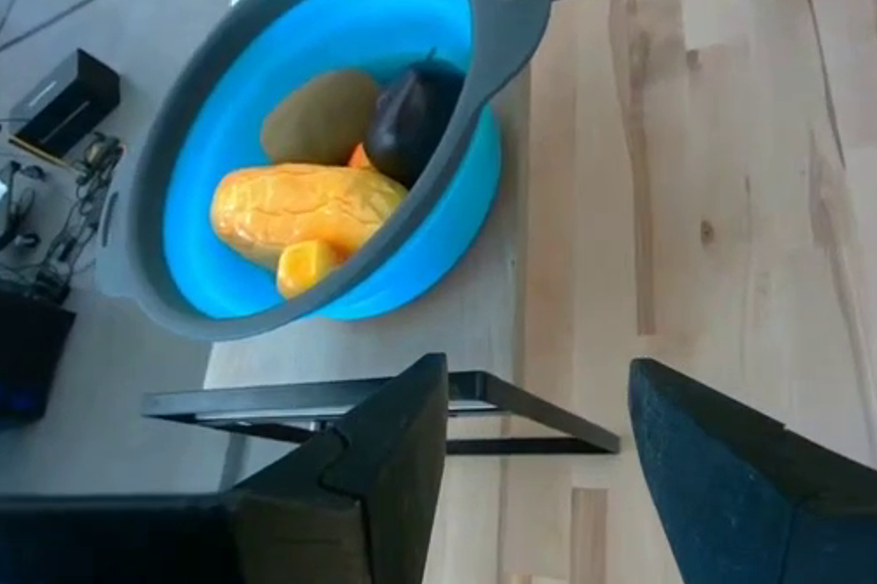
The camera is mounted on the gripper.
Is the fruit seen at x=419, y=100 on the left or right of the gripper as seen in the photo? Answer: Left
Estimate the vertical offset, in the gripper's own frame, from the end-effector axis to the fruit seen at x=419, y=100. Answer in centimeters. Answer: Up: 4.5 centimeters
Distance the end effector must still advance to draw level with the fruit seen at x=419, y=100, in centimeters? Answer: ~15.7 centimeters
